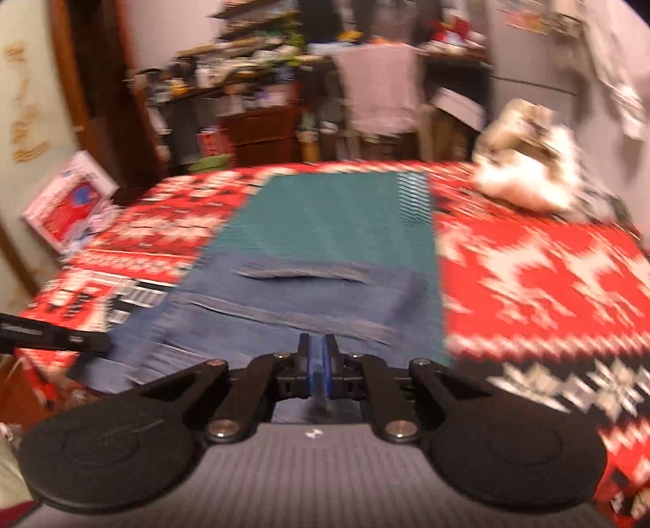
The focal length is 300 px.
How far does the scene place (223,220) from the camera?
456 mm

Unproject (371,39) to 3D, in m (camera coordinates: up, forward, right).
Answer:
(1.282, 1.317, 0.331)

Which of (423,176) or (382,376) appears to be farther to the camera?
(423,176)

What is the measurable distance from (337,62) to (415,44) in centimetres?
74.5

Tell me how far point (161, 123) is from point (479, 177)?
205.0 centimetres

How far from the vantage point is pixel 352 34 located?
130.6cm

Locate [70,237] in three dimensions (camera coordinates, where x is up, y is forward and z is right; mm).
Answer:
(147, 1156, -1231)

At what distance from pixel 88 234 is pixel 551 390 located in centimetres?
177.0

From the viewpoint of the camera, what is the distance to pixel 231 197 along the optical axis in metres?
0.53

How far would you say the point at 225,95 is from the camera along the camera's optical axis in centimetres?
164.4

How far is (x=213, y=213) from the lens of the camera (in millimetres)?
484

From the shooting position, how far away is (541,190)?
31.4cm

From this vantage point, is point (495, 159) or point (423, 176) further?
point (423, 176)

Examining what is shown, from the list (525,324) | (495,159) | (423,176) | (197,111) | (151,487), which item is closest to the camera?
(151,487)

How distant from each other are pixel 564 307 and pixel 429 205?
23.6 centimetres

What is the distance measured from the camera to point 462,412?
0.181 ft

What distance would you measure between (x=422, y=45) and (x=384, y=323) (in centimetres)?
180.4

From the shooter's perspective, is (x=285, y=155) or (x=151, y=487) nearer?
(x=151, y=487)

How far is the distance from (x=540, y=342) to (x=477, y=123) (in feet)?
4.99

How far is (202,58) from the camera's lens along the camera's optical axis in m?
1.62

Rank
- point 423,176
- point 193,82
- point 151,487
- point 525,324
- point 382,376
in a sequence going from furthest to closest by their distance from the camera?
point 193,82
point 423,176
point 525,324
point 382,376
point 151,487

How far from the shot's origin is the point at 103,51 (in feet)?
5.32

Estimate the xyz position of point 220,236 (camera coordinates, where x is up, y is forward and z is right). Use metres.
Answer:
(0.044, 0.416, -0.132)
